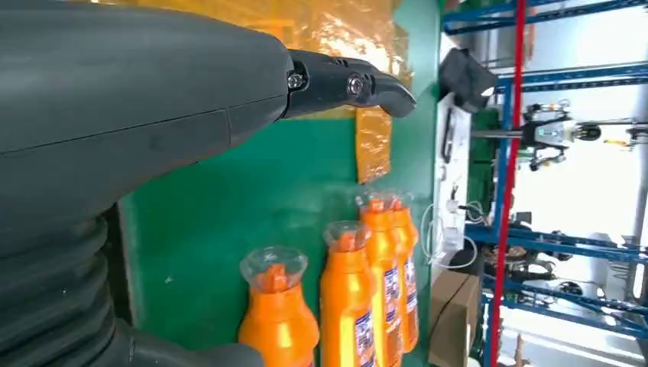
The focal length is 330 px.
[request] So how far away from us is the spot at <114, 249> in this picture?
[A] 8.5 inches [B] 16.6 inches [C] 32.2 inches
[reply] [A]
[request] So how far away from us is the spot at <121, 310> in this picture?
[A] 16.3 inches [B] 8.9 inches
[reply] [B]
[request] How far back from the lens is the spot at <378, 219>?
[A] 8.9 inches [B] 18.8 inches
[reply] [B]
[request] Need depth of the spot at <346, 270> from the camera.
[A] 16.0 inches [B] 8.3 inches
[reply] [A]
